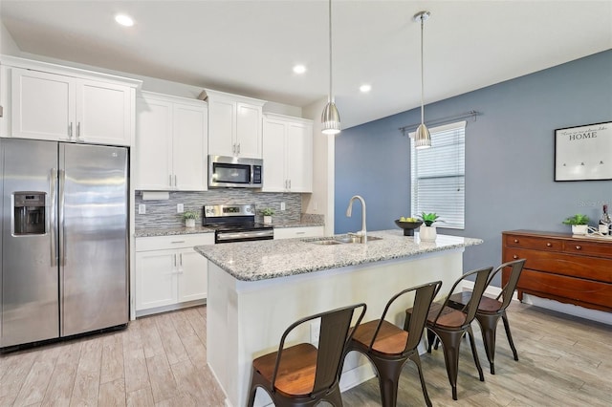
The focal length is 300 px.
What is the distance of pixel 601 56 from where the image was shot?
10.0 feet

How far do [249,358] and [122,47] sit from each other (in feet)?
10.1

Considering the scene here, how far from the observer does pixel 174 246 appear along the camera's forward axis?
10.9ft

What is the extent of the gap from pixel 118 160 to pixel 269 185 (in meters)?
1.93

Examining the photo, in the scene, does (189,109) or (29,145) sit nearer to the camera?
(29,145)

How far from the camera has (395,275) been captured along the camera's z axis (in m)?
2.24

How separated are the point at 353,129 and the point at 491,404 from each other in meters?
5.23

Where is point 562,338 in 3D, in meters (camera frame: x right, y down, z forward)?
(2.34, 1.23, 2.73)

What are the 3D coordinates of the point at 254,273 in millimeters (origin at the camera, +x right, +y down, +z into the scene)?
(-238, 327, 1394)

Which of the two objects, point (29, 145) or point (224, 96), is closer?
point (29, 145)

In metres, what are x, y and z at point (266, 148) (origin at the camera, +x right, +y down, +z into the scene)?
(-0.56, -0.78, 4.24)

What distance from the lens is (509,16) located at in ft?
8.02

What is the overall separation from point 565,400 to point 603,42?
10.5ft

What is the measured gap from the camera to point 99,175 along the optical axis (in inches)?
108

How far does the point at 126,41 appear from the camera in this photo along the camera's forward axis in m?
2.81

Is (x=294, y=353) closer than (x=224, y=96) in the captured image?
Yes

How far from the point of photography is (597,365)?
229 cm

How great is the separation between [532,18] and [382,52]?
1.23 meters

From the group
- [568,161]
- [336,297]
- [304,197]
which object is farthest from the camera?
[304,197]

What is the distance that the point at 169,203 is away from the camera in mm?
3777

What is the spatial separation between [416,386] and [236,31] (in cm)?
316

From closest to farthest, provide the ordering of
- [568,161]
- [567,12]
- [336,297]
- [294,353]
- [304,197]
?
[294,353], [336,297], [567,12], [568,161], [304,197]

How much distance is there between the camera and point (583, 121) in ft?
10.5
